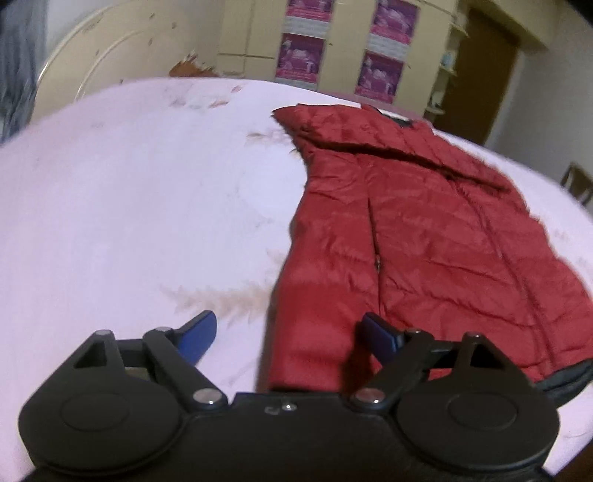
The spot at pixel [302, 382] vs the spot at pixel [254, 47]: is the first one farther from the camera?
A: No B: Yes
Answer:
A
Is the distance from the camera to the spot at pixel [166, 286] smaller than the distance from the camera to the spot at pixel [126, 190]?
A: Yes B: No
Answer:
A
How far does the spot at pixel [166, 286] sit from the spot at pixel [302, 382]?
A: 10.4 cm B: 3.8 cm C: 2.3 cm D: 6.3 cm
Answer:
A
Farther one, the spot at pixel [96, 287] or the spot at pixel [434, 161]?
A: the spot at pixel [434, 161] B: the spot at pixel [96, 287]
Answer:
A
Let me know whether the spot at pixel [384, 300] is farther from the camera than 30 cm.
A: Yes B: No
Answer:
B
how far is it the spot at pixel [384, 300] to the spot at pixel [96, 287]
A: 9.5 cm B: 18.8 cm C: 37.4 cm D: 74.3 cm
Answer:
B
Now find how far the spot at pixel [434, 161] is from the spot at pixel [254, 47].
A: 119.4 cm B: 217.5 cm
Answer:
B
